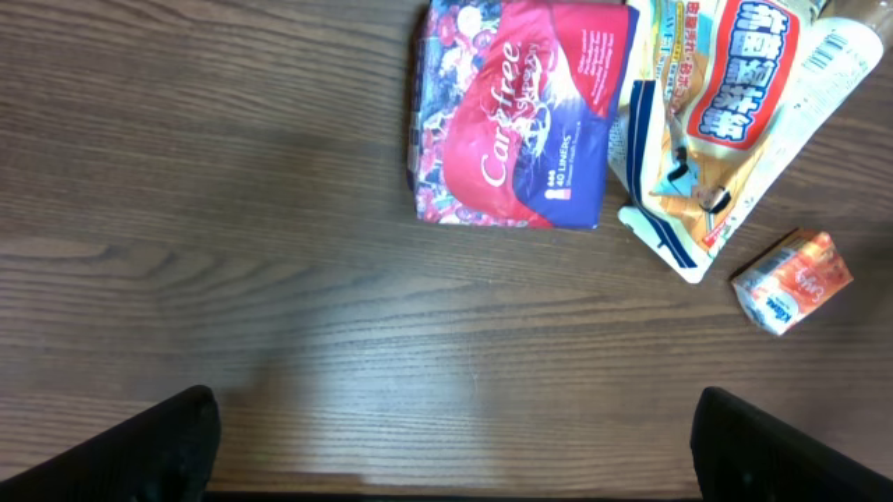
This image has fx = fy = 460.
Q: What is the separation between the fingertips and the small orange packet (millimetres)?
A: 375 millimeters
